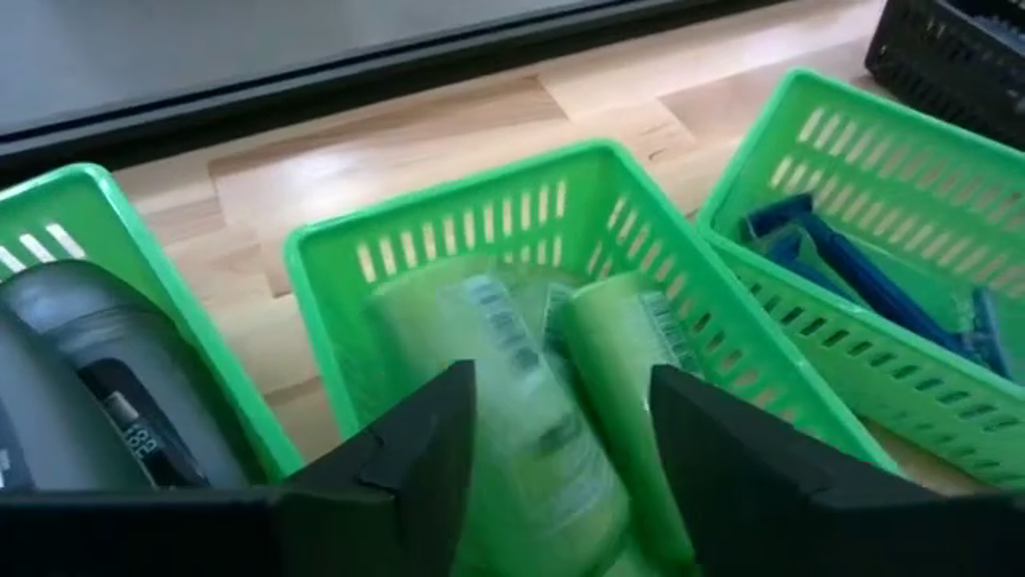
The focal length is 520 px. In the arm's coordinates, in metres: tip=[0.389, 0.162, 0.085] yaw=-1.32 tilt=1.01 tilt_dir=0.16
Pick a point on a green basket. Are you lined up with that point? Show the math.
Green basket: pixel (916, 185)
Going straight down, the gripper lands at: (546, 425)
Offset right in the picture ≈ 0.158 m
Offset up in the picture ≈ 0.111 m
Picture right, in the arm's axes = (cos(yaw), sin(yaw)) = (cos(-1.32), sin(-1.32)) = (0.248, -0.969)
Picture up, in the arm's axes = (-sin(yaw), cos(yaw)) = (0.969, 0.248)
Move = offset right * picture right + offset up * picture up = 0.158 * (0.248, -0.969) + 0.111 * (0.969, 0.248) = (0.147, -0.126) m
Goal = tip + move = (0.389, 0.162) + (0.147, -0.126) = (0.536, 0.036) m
Length of the move = sqrt(0.147^2 + (-0.126)^2) = 0.194 m
Lined up (within 0.02 m)? 0.194 >= 0.02, so no
